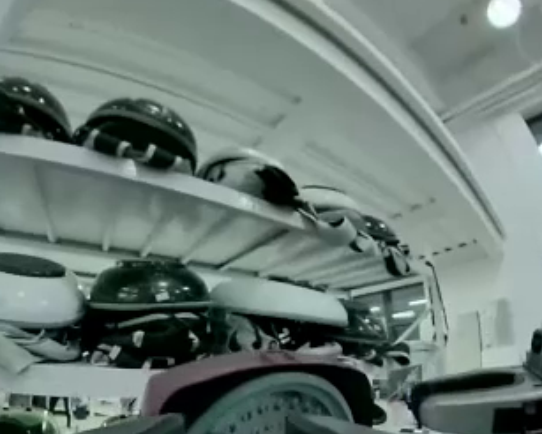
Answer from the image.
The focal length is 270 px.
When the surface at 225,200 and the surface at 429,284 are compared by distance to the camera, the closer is the surface at 225,200.
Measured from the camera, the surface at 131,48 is 124 cm away.
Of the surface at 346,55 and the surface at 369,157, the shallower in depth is the surface at 346,55.
